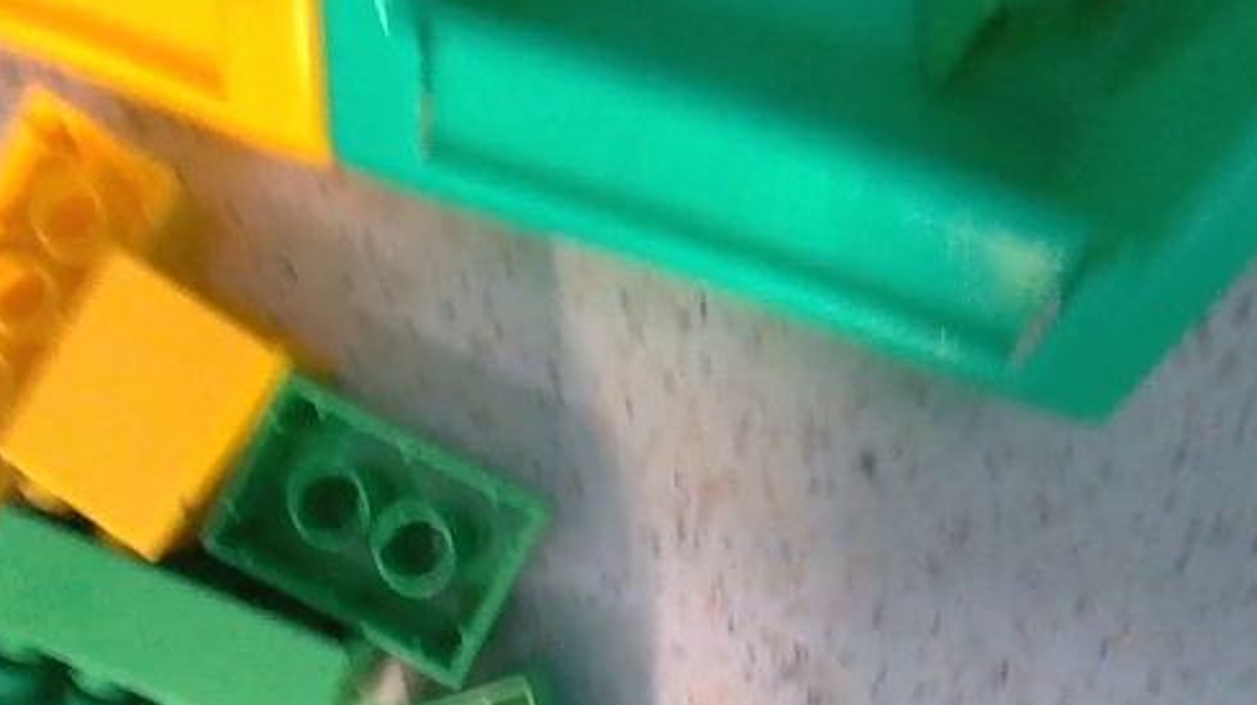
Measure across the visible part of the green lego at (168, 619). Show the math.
Physical size ~ 2.4 cm
Edge pixels: (136, 694), (198, 553)
Size in the image = sqrt((198 - 136)**2 + (694 - 553)**2) = 154 px
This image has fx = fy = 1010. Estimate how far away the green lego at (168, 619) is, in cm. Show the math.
Distance from the camera = focal length * physical size / size in the image = 1010 * 2.4 / 154 = 15.7 cm
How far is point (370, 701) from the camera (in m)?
0.179
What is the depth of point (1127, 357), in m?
0.131
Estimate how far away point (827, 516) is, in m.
0.174
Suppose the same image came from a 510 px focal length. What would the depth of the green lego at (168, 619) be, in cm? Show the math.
Distance from the camera = focal length * physical size / size in the image = 510 * 2.4 / 154 = 7.9 cm
